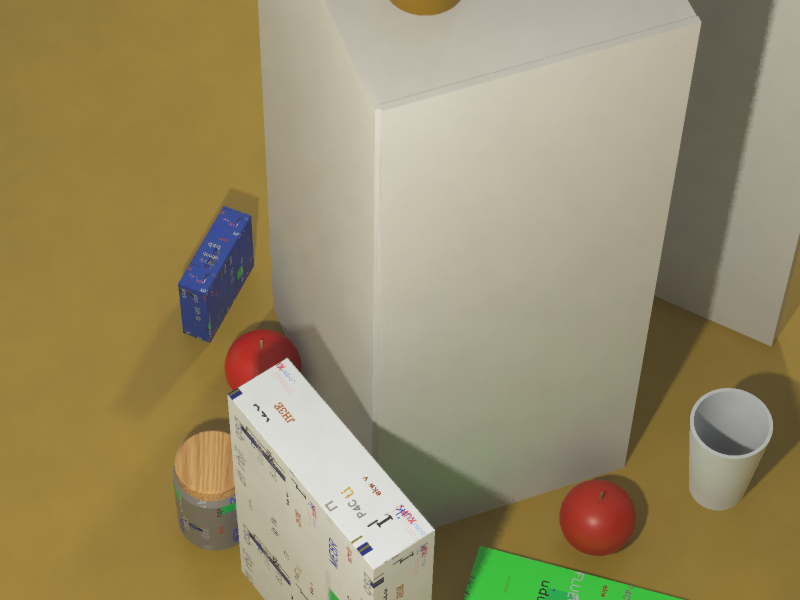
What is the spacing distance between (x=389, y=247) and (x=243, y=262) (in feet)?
1.579

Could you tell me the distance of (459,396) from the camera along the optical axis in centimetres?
188.5

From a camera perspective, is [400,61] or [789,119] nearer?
[400,61]

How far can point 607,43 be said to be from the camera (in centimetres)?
159.9

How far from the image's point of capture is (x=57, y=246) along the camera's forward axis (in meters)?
2.199

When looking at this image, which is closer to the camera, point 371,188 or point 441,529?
point 371,188

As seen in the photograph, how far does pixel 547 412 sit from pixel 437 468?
9.8cm

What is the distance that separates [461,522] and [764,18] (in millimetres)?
496

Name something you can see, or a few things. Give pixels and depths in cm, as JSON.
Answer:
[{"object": "cup", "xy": [726, 445], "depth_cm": 205.7}, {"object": "box", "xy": [216, 274], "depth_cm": 209.2}]

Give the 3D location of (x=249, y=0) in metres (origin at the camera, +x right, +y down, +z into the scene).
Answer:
(-0.144, -0.286, 2.366)

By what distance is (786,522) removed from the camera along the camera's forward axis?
205.0 cm

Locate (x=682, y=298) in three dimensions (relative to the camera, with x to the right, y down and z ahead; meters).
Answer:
(0.246, -0.001, 2.156)

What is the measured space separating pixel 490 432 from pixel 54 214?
1.644 feet

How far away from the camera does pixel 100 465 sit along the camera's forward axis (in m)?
2.072

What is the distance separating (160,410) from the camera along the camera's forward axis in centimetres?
210.3

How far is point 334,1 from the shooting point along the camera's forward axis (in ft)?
5.305

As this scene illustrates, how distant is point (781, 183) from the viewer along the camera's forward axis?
1972 mm
